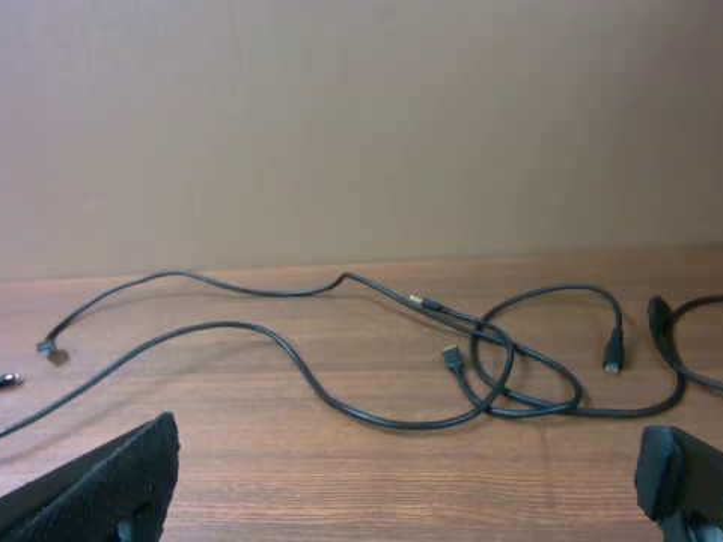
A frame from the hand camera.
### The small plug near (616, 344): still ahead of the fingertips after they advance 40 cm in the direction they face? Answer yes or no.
no

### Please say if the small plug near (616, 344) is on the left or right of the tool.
right

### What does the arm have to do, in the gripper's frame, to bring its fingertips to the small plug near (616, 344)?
16.9 cm right / 15.8 cm down / 28.0 cm forward

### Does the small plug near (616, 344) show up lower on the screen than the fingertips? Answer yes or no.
no

